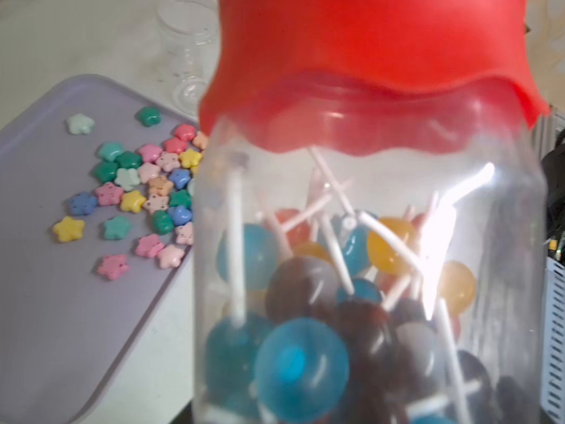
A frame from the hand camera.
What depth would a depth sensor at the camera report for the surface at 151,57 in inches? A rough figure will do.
20 in

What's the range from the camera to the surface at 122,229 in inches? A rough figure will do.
16 in

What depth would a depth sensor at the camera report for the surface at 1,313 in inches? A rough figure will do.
14 in

